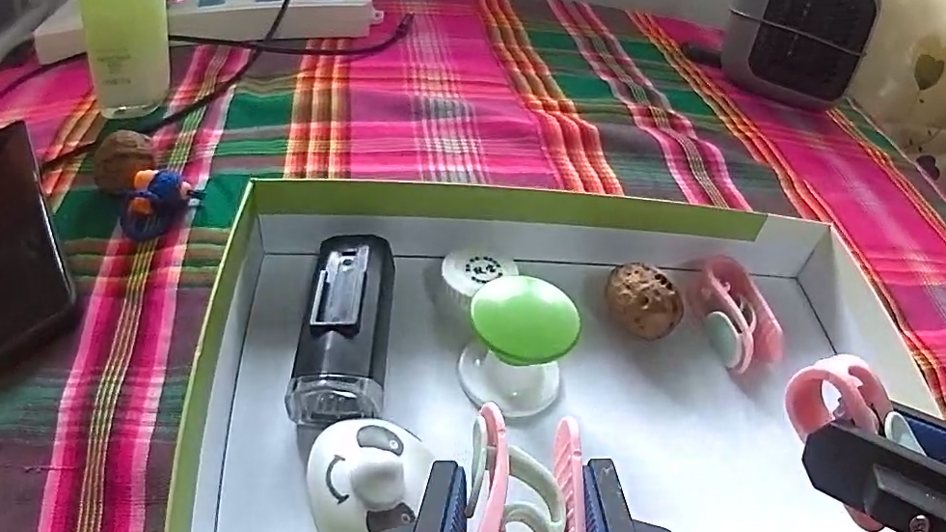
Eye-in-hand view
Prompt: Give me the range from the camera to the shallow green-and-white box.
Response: 19.3 centimetres

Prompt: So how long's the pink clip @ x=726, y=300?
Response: 4.6 centimetres

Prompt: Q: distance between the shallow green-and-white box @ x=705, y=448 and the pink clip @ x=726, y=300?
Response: 5.9 centimetres

